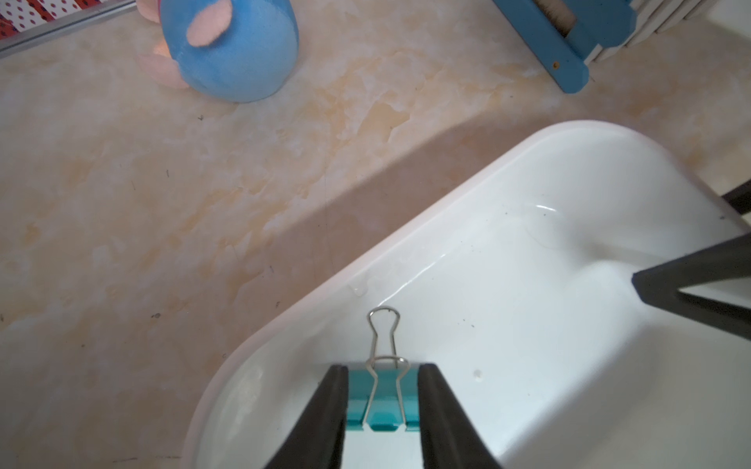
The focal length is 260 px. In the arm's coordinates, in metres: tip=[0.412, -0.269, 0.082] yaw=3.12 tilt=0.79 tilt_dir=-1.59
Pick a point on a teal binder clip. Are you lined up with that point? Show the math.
Teal binder clip: at (381, 403)
Spot straight below the gripper: (379, 359)
Offset right in the picture: about 0.001 m
Offset up in the picture: about -0.018 m
Picture right, in the arm's axes = (cos(yaw), sin(yaw)) = (cos(3.12), sin(3.12)) = (-1.000, 0.022)
Picture up, in the arm's axes = (-sin(yaw), cos(yaw)) = (-0.022, -1.000)
Move = offset right * picture right + offset up * picture up = 0.001 * (-1.000, 0.022) + (-0.018) * (-0.022, -1.000) = (-0.001, 0.018) m
New position = tip + move = (0.412, -0.269) + (-0.001, 0.018) = (0.411, -0.251) m
Length of the move = sqrt((-0.001)^2 + 0.018^2) = 0.018 m
Lined up (within 0.02 m)? 0.018 < 0.02, so yes
